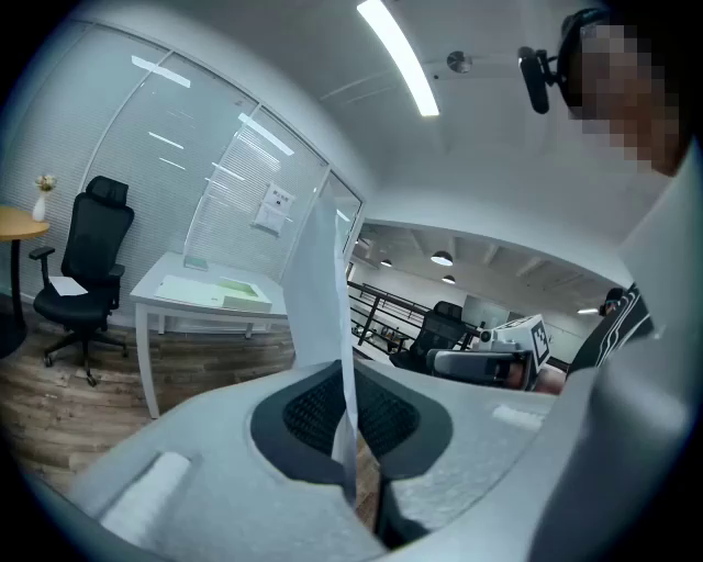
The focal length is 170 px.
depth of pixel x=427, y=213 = 2.37 meters.
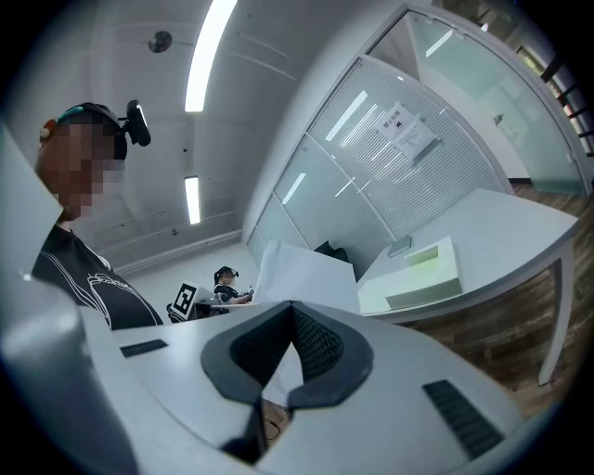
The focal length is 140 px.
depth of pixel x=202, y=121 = 1.83 meters.
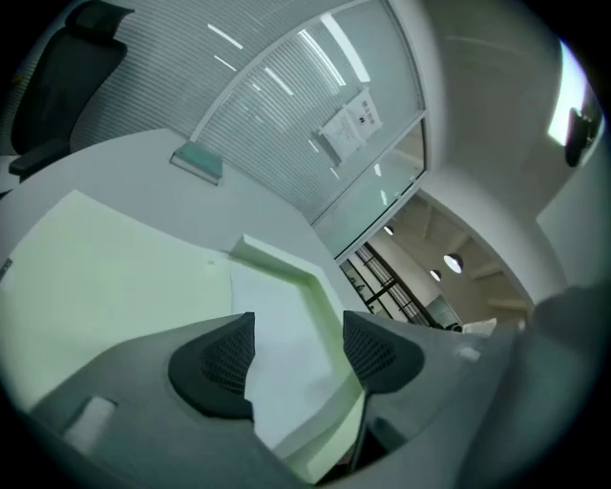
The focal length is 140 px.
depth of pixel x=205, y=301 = 0.17 meters.
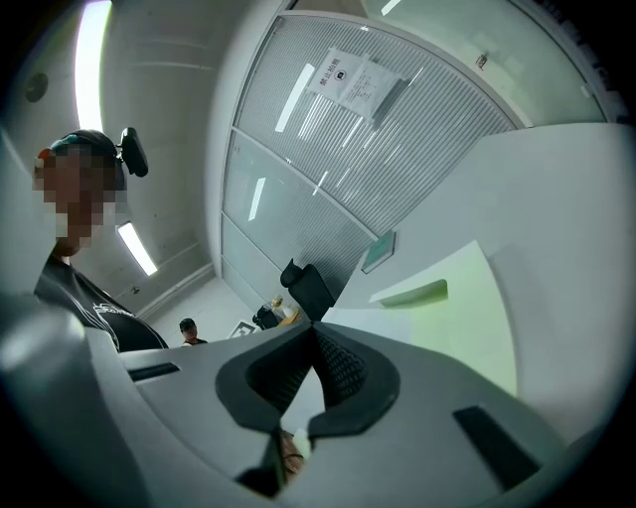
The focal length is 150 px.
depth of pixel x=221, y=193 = 1.77 meters.
